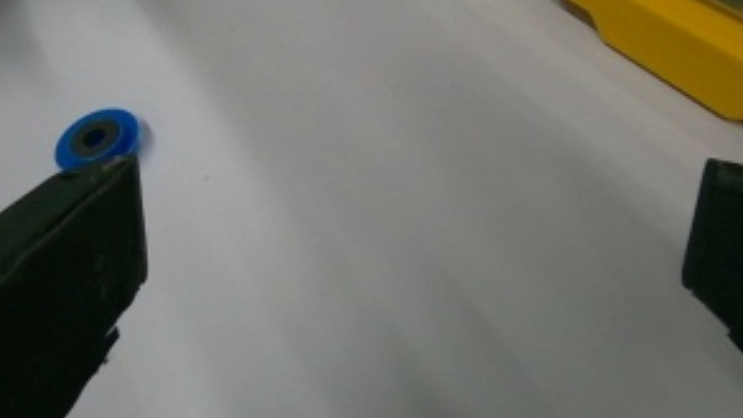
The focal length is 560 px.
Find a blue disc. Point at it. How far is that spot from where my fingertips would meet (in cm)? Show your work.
Where the fingertips would meet: at (401, 162), depth ~ 11.2 cm
Blue disc: at (103, 136), depth ~ 19.6 cm
Ahead = object depth - fingertip depth = 19.6 - 11.2 = 8.4 cm
Right of the fingertips ~ -9.9 cm
Down from the fingertips ~ -0.4 cm
Distance = sqrt(ahead**2 + right**2 + down**2) = sqrt(8.4**2 + (-9.9)**2 + (-0.4)**2) = 13.0 cm
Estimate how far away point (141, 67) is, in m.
0.223
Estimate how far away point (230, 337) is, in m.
0.149
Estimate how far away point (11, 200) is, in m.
0.188
